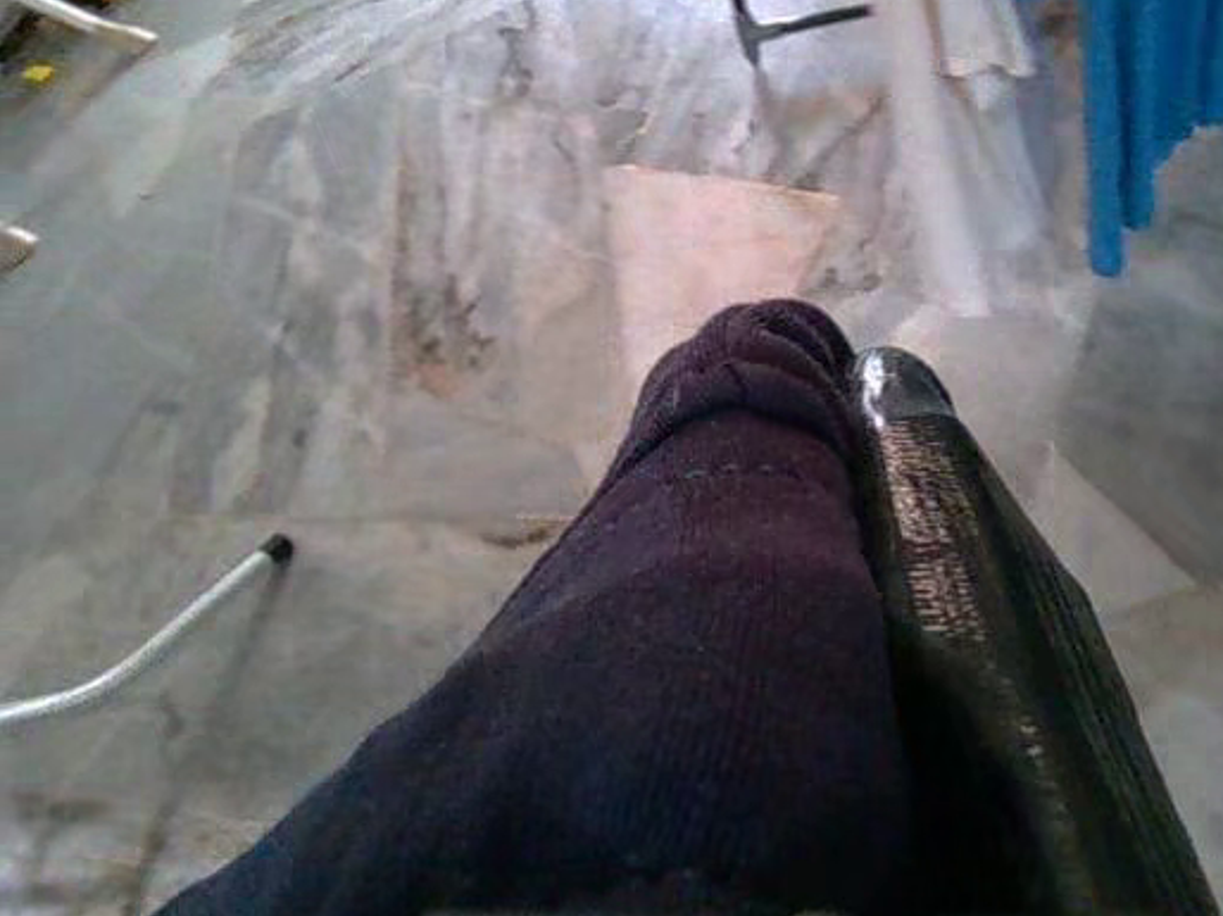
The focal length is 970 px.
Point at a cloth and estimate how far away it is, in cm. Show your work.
Pixel: (964, 44)
Endpoints: (889, 56), (1026, 40)
Apparent size = sqrt((1026 - 889)**2 + (56 - 40)**2) = 138 px
True size ~ 8.5 cm
Distance = focal length * true size / apparent size = 970 * 8.5 / 138 = 59.7 cm
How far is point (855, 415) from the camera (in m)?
0.085
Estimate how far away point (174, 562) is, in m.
1.131
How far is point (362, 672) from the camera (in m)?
0.974
